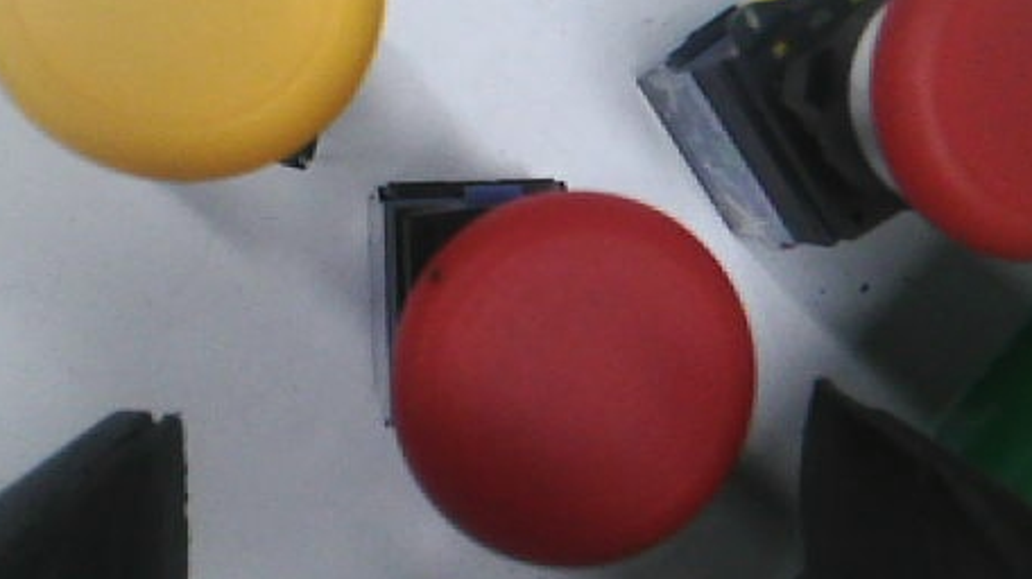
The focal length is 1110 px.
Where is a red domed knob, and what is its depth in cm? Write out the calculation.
Position in the image: (573, 378)
Opposite edges: (573, 193), (573, 564)
Apparent size = 564 - 193 = 371 px
Real size: about 3.8 cm
Depth = focal length * real size / apparent size = 1110 * 3.8 / 371 = 11.4 cm
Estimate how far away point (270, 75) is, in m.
0.104
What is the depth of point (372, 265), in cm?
17.7
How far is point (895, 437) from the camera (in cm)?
10.3
